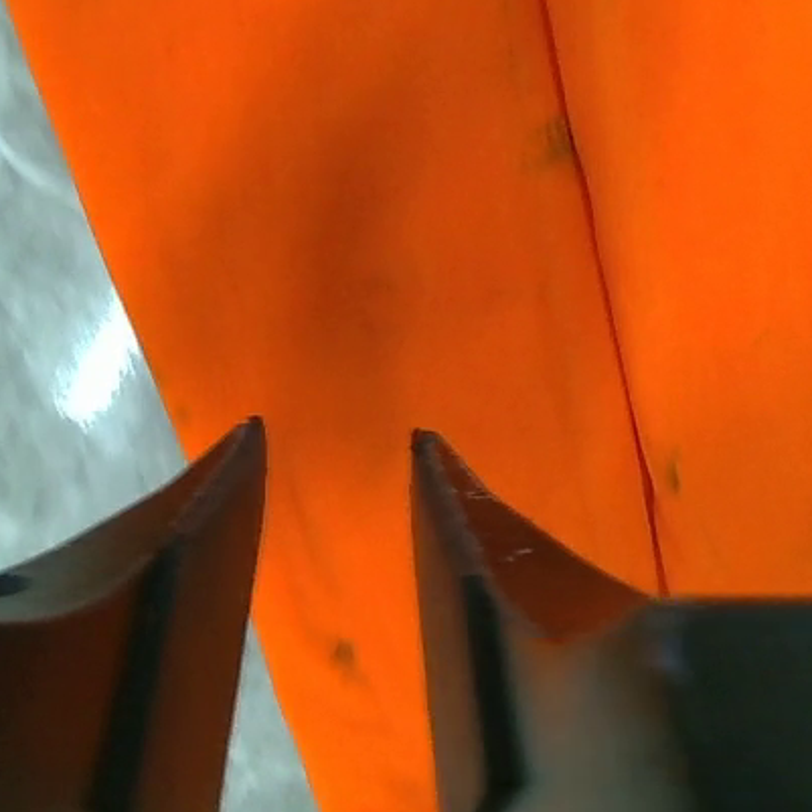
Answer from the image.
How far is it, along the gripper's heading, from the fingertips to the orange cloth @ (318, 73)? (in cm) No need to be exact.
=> That'd be 7 cm.
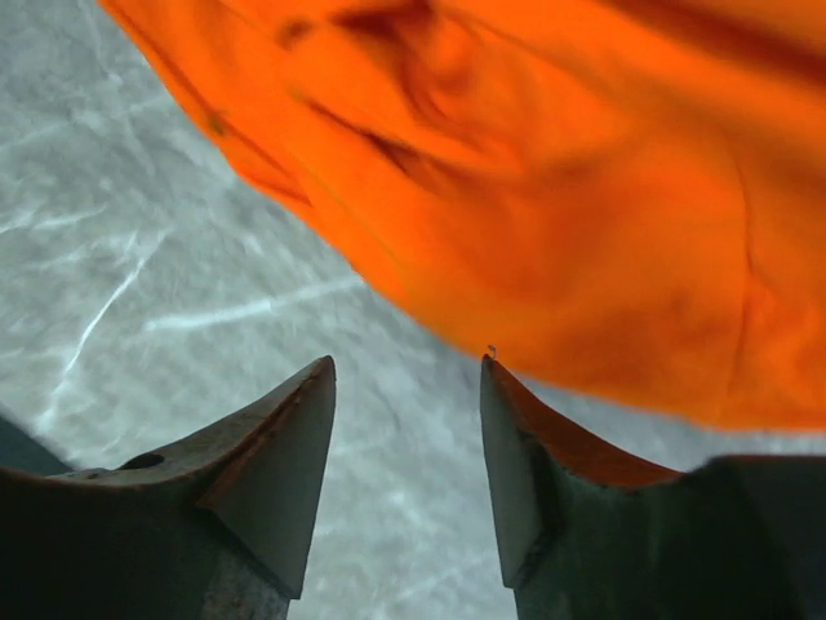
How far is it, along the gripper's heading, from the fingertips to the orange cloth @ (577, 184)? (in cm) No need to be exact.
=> That'd be 5 cm.
